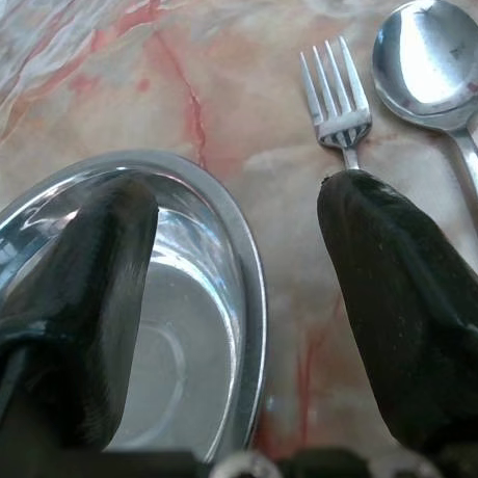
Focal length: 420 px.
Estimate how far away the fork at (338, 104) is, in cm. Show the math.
Actual size ≈ 2.5 cm
Opposite edges: (311, 112), (366, 98)
Size in pixels = sqrt((366 - 311)^2 + (112 - 98)^2) = 57 px
Distance = focal length * actual size / size in pixels = 420 * 2.5 / 57 = 18.4 cm
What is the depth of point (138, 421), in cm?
15.0
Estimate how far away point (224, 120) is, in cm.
21.8
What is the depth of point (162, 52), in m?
0.291
